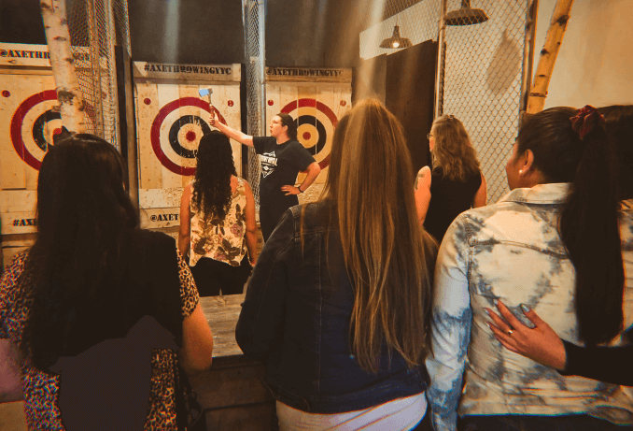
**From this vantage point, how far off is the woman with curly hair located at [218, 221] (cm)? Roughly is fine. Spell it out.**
Two hundred seventy-four centimetres.

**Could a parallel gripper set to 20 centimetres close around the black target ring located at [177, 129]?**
No.

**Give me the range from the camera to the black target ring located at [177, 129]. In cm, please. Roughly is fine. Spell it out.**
Four hundred fifty-three centimetres.

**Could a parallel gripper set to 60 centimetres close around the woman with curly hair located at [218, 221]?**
Yes.

